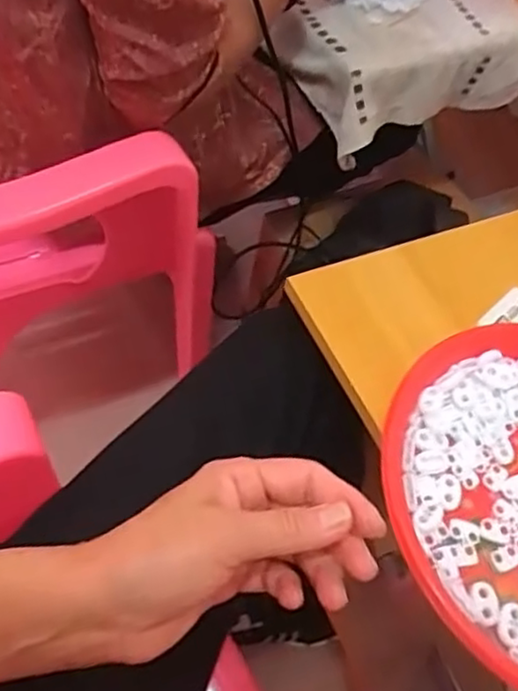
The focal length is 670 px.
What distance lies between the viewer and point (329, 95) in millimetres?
695

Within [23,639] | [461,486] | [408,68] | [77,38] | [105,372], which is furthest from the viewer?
[105,372]

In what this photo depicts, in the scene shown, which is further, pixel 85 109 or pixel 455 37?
pixel 455 37

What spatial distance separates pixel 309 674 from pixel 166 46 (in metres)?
0.683

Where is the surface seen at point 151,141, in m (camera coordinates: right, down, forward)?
(-0.091, -0.175, 0.559)

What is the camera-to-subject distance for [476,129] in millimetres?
1113

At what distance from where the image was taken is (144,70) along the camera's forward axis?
50.6cm

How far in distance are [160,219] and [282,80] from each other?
9.18 inches

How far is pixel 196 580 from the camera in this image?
0.290 m

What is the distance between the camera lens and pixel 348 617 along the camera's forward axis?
82.3 cm

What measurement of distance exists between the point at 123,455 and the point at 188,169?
24.0cm

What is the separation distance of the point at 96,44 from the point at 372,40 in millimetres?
310

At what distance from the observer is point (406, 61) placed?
676 millimetres

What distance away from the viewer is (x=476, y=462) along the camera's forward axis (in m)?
0.434

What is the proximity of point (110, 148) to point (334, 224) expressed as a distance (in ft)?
1.370

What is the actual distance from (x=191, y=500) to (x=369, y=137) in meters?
0.491

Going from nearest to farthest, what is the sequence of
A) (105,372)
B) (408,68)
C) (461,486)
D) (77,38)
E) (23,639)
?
(23,639), (461,486), (77,38), (408,68), (105,372)

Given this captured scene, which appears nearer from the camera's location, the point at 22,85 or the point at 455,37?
the point at 22,85

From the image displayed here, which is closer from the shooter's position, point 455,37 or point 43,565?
point 43,565

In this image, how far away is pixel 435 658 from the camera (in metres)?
0.783

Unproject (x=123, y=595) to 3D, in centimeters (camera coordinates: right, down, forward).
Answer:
(-5.5, 10.1, 28.8)

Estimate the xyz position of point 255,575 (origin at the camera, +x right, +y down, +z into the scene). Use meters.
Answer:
(-0.001, 0.114, 0.350)

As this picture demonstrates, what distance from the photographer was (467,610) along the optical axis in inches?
15.03
